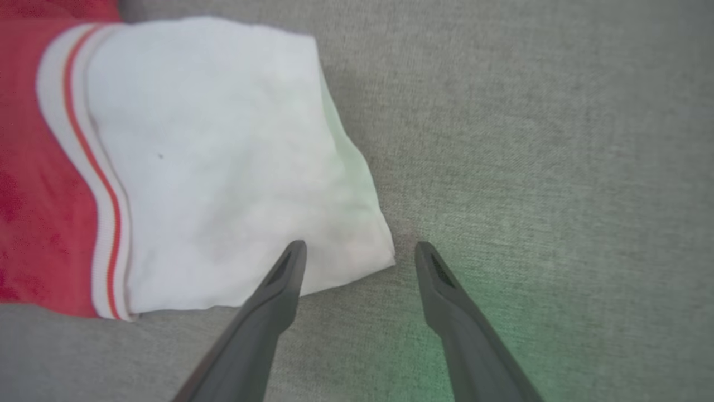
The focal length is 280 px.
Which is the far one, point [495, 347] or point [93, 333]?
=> point [93, 333]
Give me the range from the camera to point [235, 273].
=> about 10.8 centimetres
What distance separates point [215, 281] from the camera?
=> about 10.9 centimetres
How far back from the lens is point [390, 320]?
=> about 10.6 centimetres
